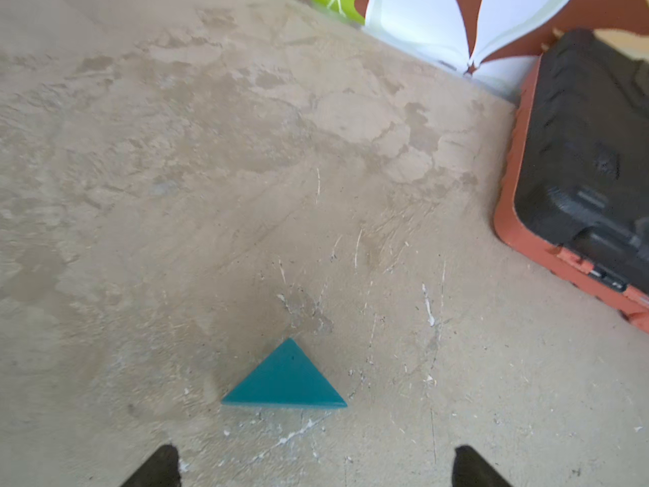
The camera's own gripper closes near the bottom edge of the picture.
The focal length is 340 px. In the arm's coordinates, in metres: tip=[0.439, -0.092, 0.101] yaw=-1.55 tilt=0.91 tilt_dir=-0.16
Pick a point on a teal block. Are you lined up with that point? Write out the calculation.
Teal block: at (285, 382)
Where the gripper would land, going straight down: (272, 457)
Error right in the image ≈ 0.001 m
Error up in the image ≈ 0.029 m
Image right, in the arm's axes = (cos(yaw), sin(yaw)) = (cos(-1.55), sin(-1.55)) = (0.021, -1.000)
Image up, in the arm's axes = (-sin(yaw), cos(yaw)) = (1.000, 0.021)
Move = error right · image right + error up · image up = 0.001 · (0.021, -1.000) + 0.029 · (1.000, 0.021) = (0.029, 0.000) m
Target = tip + move = (0.439, -0.092) + (0.029, 0.000) = (0.468, -0.092) m
Length of the move = √(0.029² + 0.000²) = 0.029 m
Lined up (within 0.02 m)? 0.029 ≥ 0.02, so no
